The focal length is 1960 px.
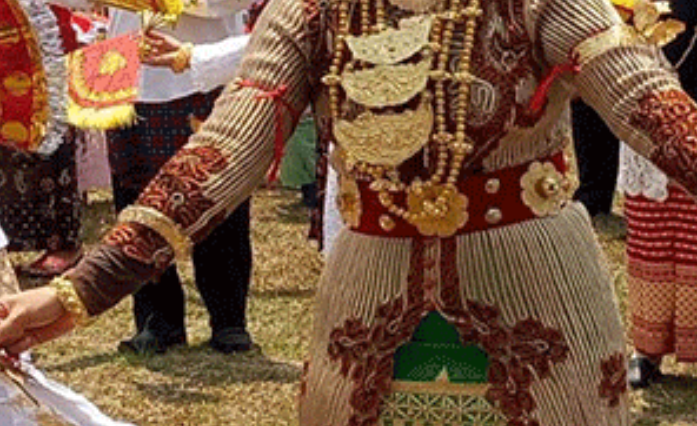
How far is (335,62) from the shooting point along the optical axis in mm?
3416

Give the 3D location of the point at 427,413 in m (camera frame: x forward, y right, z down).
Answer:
(3.40, 0.14, 0.35)

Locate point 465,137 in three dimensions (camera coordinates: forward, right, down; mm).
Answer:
(3314, 197, -128)

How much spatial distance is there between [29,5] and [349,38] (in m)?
1.23

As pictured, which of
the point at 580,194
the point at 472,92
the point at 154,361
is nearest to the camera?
the point at 472,92

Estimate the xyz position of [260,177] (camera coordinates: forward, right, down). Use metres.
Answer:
(3.45, -0.15, -0.06)

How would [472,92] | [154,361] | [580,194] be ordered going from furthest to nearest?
1. [580,194]
2. [154,361]
3. [472,92]

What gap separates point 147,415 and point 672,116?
402 centimetres

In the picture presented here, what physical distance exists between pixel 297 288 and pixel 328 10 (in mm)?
5660

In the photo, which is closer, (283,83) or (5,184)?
(283,83)

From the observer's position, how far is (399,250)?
3.41 metres

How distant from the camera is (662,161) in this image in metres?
3.19

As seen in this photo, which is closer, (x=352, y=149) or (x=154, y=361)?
(x=352, y=149)

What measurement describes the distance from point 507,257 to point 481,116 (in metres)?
0.25

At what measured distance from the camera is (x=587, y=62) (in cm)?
327

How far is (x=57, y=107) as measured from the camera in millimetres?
4433

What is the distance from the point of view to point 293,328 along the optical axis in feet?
26.8

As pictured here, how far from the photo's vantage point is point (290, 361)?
7.64m

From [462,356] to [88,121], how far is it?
350 cm

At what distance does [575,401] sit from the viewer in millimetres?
3327

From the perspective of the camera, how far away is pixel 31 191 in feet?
29.1

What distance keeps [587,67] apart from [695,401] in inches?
154
